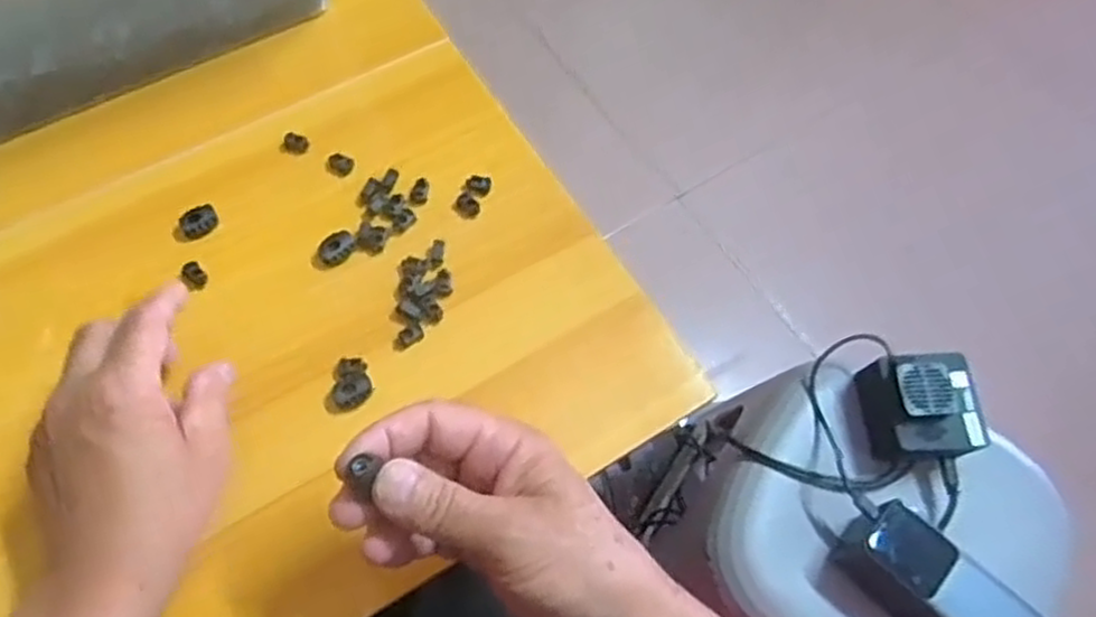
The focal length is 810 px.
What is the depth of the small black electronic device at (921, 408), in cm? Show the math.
Edge pixels: (861, 416), (984, 416)
Actual span ≈ 9.9 cm
Span in the image = 984 − 861 = 123 px
Distance = focal length × actual span / span in the image = 810 × 9.9 / 123 = 65.2 cm
